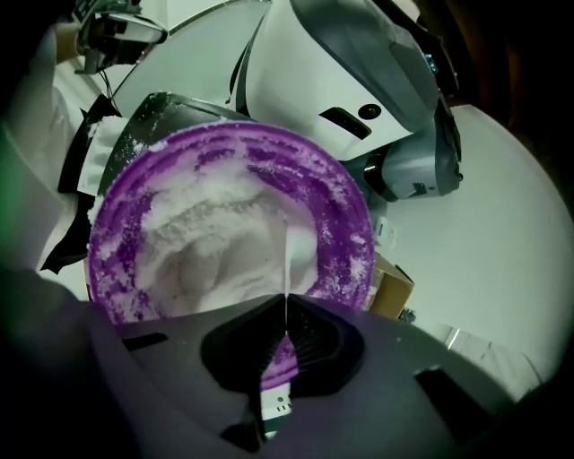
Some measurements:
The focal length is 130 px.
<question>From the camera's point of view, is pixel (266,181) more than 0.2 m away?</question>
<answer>No.</answer>
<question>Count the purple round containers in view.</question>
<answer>There is one purple round container.</answer>
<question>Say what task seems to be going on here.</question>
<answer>The gripper seems to be working over a container of white powdery material, possibly to scoop it or move it.</answer>
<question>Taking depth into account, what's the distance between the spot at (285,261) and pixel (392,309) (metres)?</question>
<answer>0.71 m.</answer>
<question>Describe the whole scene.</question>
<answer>A dark gripper reaches over a round purple container that holds a white, powdery or grainy material, with some of it clinging to the rim and sides. Behind it, white and grey equipment stands on a pale surface, with a small brown cardboard box to the right of the container. The corners of the picture are dark.</answer>
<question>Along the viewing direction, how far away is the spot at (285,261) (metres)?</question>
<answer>0.14 m.</answer>
